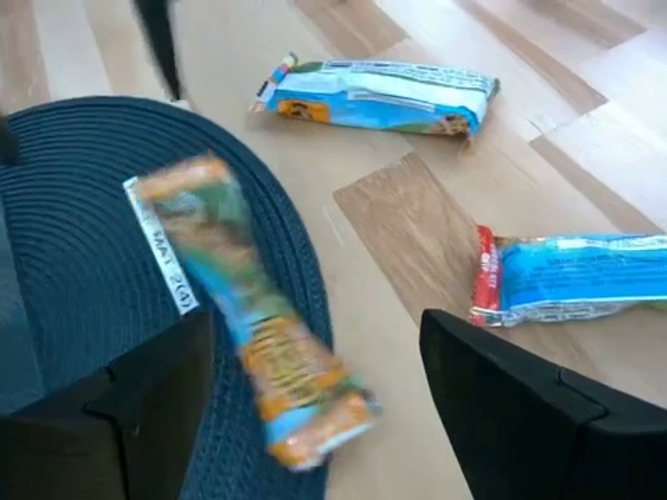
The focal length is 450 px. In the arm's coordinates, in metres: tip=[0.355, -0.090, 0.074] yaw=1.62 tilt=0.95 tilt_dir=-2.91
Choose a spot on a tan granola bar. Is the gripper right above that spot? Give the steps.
Tan granola bar: pixel (249, 327)
Where the gripper would land: (352, 399)
Offset right in the picture ≈ -0.037 m
Offset up in the picture ≈ 0.030 m
Picture right, in the arm's axes = (cos(yaw), sin(yaw)) = (cos(1.62), sin(1.62)) = (-0.049, 0.999)
Picture up, in the arm's axes = (-sin(yaw), cos(yaw)) = (-0.999, -0.049)
Move = offset right × picture right + offset up × picture up = -0.037 × (-0.049, 0.999) + 0.030 × (-0.999, -0.049) = (-0.028, -0.038) m
Goal = tip + move = (0.355, -0.090) + (-0.028, -0.038) = (0.327, -0.128) m
Distance to move = √((-0.028)² + (-0.038)²) = 0.047 m
Lined up (within 0.02 m)? 0.047 ≥ 0.02, so no
